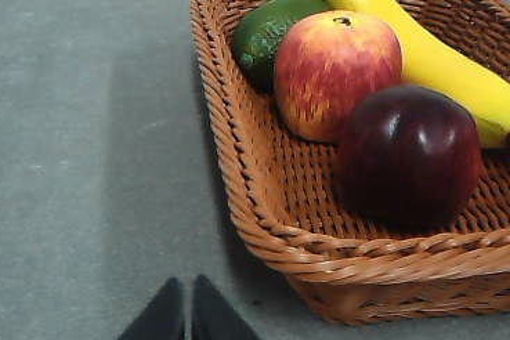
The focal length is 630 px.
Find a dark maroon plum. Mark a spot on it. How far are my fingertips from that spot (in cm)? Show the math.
Where the fingertips would meet: pixel (193, 295), depth ≈ 12.3 cm
Dark maroon plum: pixel (409, 154), depth ≈ 26.8 cm
Ahead = object depth - fingertip depth = 26.8 - 12.3 = 14.5 cm
Right of the fingertips ≈ 9.3 cm
Down from the fingertips ≈ -2.6 cm
Distance = √(ahead² + right² + down²) = √(14.5² + 9.3² + (-2.6)²) = 17.4 cm
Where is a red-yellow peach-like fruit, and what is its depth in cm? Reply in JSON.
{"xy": [335, 69], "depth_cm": 32.3}
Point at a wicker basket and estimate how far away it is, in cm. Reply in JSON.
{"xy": [384, 246], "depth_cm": 21.1}
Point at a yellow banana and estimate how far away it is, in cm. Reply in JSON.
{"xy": [415, 33], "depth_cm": 37.7}
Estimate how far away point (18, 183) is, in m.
0.36
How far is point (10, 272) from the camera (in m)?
0.29
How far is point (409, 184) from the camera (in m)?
0.27
